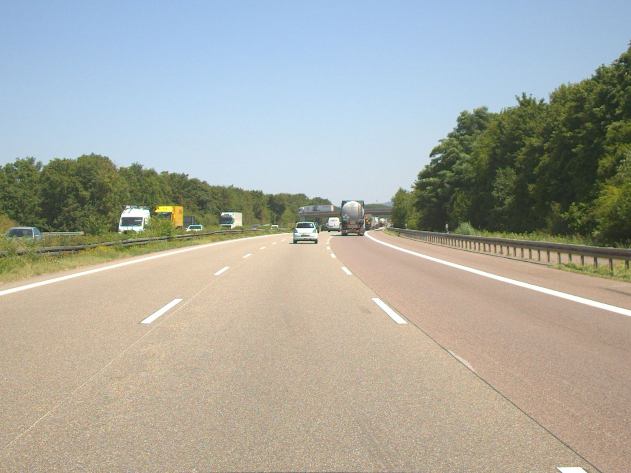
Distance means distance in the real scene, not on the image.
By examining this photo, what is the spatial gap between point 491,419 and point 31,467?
12.1 feet

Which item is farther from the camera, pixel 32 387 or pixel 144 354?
pixel 144 354

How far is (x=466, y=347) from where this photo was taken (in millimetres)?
16170

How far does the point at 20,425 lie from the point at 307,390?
9.91ft

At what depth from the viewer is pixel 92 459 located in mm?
8676

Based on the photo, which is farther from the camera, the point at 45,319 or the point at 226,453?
the point at 45,319

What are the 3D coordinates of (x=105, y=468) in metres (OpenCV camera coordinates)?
(-1.30, 1.42, 8.32)

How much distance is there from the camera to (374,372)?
13.7m

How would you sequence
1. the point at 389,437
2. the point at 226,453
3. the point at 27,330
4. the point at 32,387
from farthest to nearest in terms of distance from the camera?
the point at 27,330 > the point at 32,387 > the point at 389,437 > the point at 226,453

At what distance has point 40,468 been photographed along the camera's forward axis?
26.7 feet

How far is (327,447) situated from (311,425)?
103 cm

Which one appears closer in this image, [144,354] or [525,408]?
[525,408]

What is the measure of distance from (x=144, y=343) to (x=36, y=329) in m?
2.63

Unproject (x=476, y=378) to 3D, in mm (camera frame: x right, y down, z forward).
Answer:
(1547, 1359, 13013)

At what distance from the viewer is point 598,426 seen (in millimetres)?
10108

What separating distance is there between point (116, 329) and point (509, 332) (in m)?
5.39

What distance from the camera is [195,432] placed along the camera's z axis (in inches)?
380

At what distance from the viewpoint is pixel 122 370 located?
1358cm

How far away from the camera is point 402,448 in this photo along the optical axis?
9.03m

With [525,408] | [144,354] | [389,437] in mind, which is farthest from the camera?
[144,354]

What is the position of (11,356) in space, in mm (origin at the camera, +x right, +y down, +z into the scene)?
(-3341, 1316, 14822)

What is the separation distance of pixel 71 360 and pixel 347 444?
5939mm

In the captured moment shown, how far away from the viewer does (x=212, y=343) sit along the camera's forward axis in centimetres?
1667
